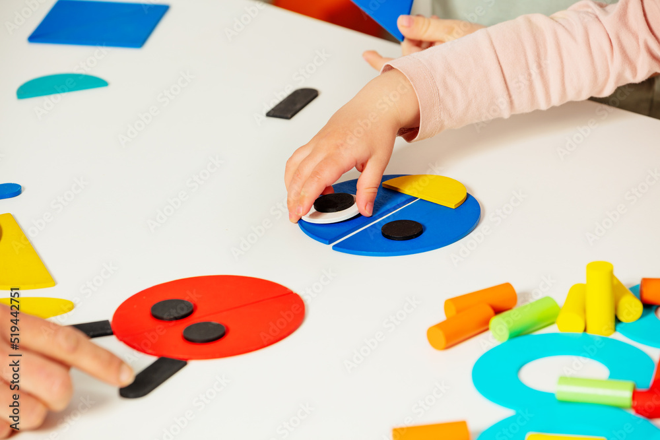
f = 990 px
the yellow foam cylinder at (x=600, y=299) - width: 1.7 cm
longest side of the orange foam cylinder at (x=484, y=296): 4.3 cm
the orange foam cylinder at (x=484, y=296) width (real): 1.6 cm
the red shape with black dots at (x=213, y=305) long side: 11.6 cm
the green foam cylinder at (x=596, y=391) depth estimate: 51.4 cm
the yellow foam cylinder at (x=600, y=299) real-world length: 4.2 cm
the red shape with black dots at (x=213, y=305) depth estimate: 60.3 cm
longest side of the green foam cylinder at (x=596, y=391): 3.9 cm
